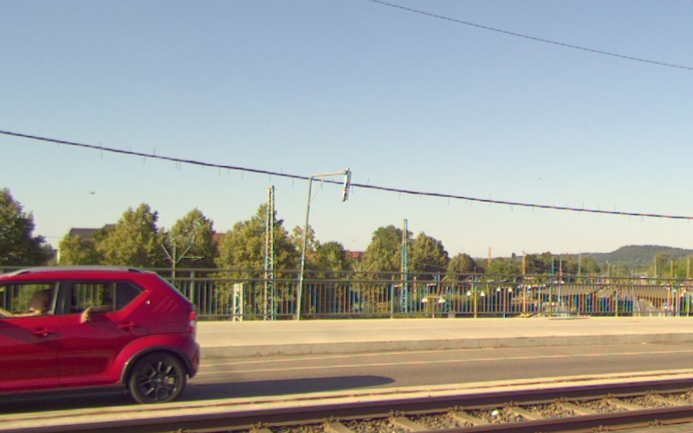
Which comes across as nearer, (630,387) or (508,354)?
(630,387)

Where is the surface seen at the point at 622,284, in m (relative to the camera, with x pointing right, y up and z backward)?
(8.79, -2.06, -24.39)

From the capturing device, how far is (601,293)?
24.1 meters

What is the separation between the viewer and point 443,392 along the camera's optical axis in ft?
26.7

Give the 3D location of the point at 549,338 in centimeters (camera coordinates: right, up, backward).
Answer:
(472, -271, -1796)

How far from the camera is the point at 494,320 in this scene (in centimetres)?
1924

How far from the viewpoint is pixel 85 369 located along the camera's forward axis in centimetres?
928

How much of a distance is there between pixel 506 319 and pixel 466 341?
336 cm

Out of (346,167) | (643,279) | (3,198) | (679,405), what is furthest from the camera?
(3,198)

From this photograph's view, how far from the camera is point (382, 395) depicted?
781 centimetres

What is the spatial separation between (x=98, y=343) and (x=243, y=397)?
80.1 inches

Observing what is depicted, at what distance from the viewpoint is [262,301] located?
10216 millimetres

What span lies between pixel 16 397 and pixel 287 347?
23.3 feet

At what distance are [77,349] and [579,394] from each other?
552 cm

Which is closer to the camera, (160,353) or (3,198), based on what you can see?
(160,353)

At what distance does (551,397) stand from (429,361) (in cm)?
476

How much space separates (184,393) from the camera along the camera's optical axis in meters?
9.99

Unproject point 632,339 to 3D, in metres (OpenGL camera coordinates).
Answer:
(6.58, -2.72, -17.53)

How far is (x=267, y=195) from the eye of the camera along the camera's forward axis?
7841cm

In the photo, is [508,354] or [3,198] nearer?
[508,354]

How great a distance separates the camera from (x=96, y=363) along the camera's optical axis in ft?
30.6

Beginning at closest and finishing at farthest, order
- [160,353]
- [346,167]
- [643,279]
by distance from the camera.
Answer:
[160,353]
[346,167]
[643,279]

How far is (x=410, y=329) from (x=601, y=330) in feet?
16.5
